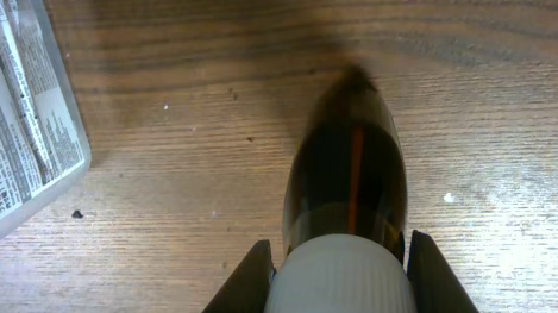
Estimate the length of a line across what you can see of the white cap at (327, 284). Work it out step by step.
True size ≈ 2.7 cm
Opposite edges: (271, 284), (409, 284)
Size in pixels = 409 − 271 = 138 px
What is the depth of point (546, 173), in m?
0.164
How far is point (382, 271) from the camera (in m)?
0.071
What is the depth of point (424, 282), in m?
0.071
